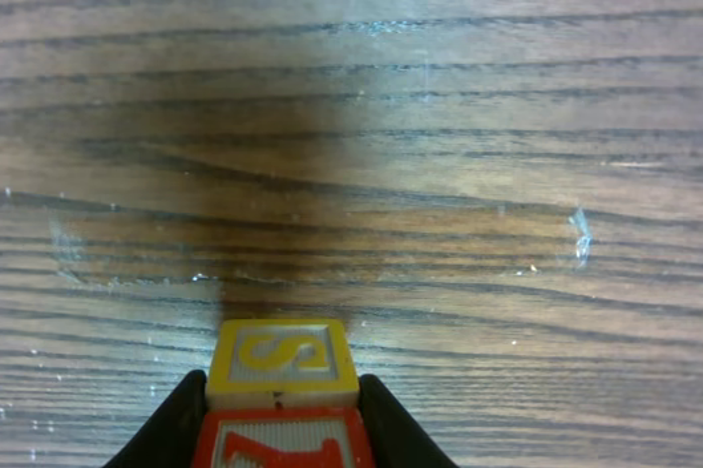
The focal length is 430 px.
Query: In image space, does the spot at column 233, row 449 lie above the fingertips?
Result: No.
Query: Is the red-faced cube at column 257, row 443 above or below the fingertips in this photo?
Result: Below.
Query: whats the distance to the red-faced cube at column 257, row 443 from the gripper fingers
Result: About 2.2 centimeters.
